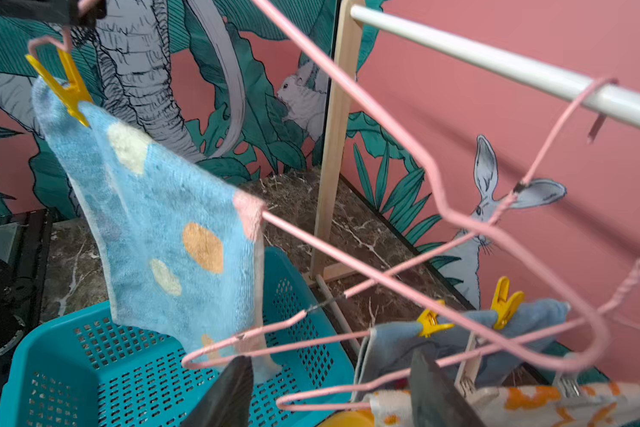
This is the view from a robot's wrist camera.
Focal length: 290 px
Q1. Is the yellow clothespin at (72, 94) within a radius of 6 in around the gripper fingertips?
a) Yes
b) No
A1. b

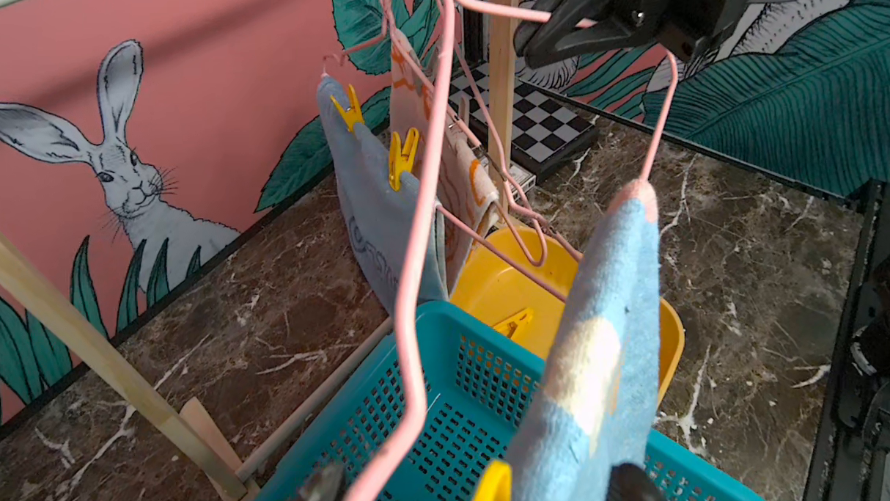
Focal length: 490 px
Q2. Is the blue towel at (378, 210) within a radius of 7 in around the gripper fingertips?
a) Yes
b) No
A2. b

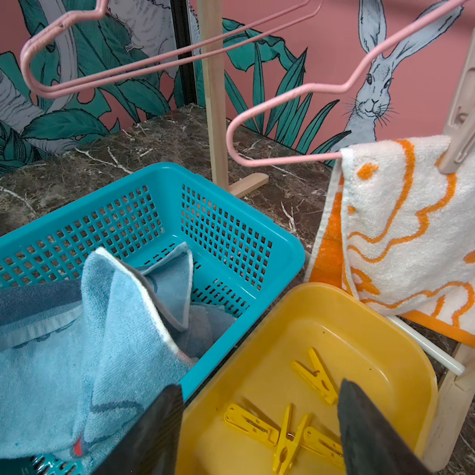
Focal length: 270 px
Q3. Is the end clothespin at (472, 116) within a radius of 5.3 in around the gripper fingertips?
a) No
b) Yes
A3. a

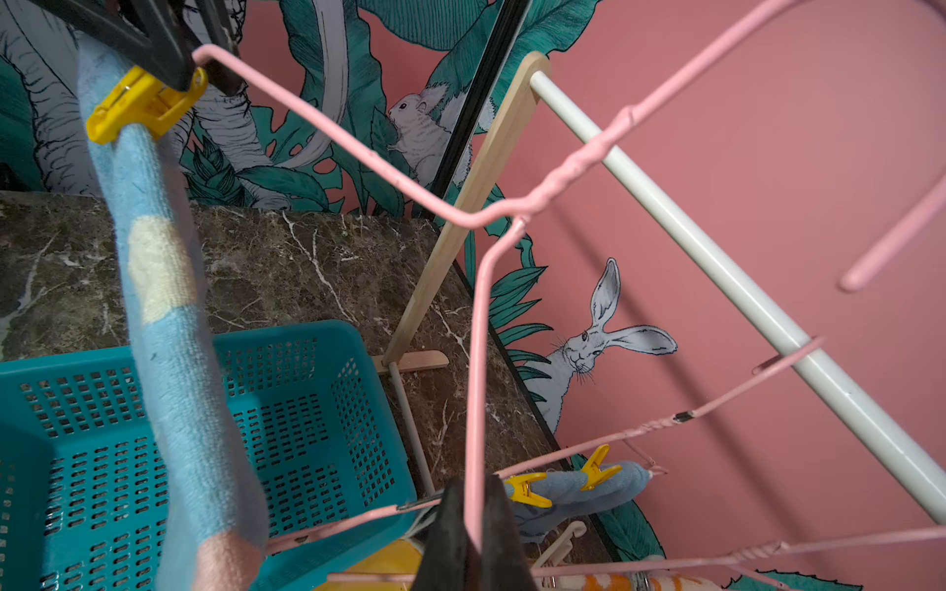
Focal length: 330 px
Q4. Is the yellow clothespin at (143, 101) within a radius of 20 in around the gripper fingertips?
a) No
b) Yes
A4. b

